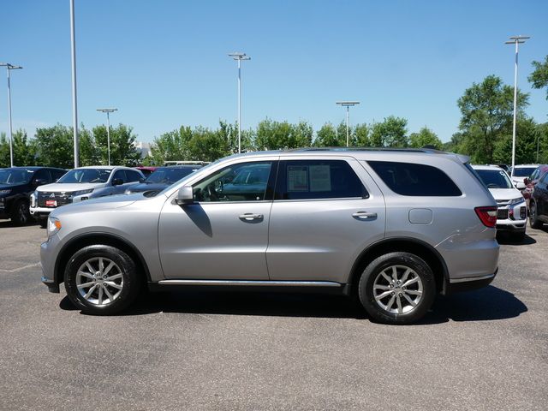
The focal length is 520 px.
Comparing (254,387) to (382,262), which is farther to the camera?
(382,262)

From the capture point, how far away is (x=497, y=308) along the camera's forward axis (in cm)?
595

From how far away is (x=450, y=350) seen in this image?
15.0 ft

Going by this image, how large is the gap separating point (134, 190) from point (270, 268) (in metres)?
8.27

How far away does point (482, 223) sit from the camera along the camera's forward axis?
17.1ft

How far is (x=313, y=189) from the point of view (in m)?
5.36

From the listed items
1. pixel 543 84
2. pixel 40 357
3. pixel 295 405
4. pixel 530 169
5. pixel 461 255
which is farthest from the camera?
pixel 543 84

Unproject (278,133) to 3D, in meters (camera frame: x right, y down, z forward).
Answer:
(0.58, -8.85, 63.47)

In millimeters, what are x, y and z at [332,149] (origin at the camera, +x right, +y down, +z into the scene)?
(643, -614, 5684)

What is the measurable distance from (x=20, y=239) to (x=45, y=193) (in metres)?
2.03

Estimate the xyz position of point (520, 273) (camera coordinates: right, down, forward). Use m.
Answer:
(3.75, 1.04, 7.91)

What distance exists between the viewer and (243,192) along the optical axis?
5.42 metres

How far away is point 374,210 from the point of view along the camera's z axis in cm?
520

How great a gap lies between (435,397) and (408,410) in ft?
0.99

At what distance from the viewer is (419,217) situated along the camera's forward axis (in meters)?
5.18

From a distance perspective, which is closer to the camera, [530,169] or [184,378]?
[184,378]

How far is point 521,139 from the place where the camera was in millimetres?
77812

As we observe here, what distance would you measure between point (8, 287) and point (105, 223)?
2.50 metres

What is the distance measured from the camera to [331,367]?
4145 mm

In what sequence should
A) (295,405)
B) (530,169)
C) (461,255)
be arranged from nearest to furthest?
(295,405) → (461,255) → (530,169)

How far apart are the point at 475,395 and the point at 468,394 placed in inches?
1.8

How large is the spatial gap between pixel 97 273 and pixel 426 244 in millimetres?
3433

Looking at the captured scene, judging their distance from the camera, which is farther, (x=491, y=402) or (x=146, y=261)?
(x=146, y=261)
